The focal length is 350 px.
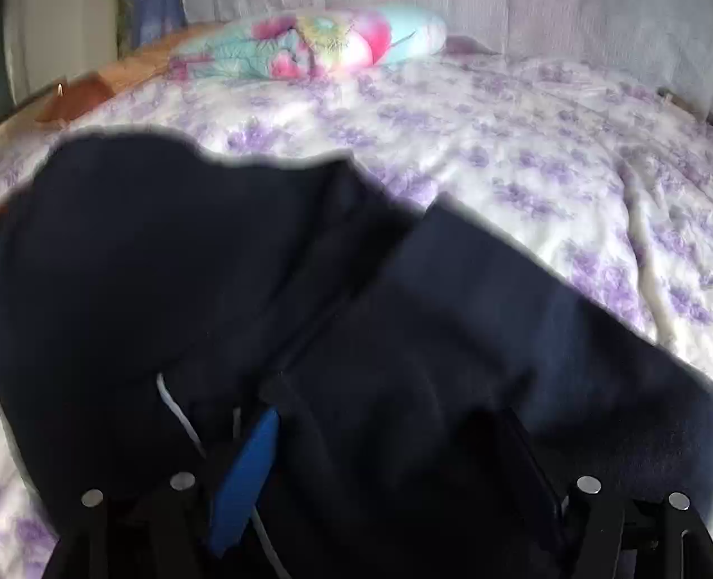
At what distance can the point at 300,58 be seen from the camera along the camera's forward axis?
41.6 centimetres

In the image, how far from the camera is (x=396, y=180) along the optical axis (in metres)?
0.24

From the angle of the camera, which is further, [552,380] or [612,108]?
[612,108]

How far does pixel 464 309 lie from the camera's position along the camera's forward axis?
0.12 meters

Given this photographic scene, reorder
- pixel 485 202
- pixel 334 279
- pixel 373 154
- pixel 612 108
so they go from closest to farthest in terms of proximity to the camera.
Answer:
pixel 334 279 < pixel 485 202 < pixel 373 154 < pixel 612 108

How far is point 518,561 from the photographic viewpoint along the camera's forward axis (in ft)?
0.22

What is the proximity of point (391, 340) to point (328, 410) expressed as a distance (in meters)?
0.03

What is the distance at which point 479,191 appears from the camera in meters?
0.23

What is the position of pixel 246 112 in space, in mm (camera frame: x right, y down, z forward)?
(-125, -197, 332)

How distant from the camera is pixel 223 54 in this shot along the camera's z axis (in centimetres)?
48.9

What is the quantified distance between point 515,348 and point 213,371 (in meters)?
0.11

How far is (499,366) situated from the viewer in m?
0.11

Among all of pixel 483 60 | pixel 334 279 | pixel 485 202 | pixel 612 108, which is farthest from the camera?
pixel 483 60

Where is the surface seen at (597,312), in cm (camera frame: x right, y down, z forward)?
(10.6, 0.8, 12.5)

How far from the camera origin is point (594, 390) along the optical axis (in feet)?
0.34

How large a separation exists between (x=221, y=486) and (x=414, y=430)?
0.06m

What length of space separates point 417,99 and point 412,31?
275mm

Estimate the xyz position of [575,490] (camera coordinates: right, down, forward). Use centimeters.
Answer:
(4.9, 4.4, 5.6)

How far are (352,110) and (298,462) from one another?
374 millimetres

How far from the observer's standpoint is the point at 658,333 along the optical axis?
14.5 cm

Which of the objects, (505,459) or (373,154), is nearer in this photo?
(505,459)

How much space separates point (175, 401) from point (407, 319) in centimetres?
9.2

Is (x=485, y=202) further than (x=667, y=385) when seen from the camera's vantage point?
Yes
